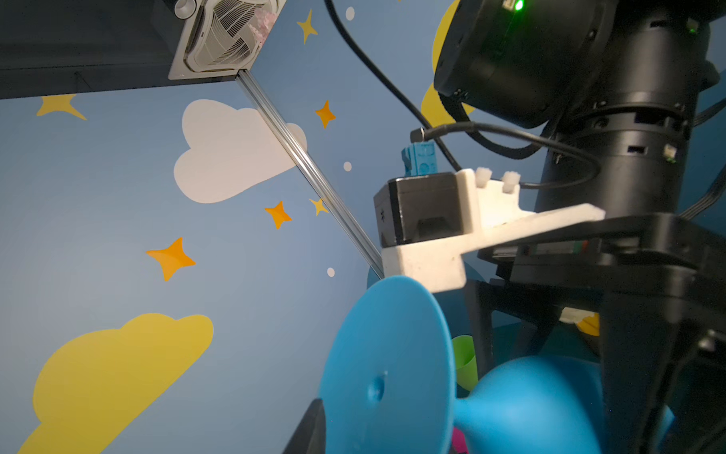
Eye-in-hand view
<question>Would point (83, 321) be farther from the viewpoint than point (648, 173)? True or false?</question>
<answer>True</answer>
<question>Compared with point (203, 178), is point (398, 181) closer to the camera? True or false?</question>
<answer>True</answer>
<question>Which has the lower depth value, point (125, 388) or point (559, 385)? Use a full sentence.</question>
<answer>From the camera's viewpoint, the closer of point (125, 388) and point (559, 385) is point (559, 385).</answer>
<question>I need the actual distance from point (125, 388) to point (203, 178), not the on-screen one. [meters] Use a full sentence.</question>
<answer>In the real scene, point (125, 388) and point (203, 178) are separated by 0.36 metres, point to point.</answer>
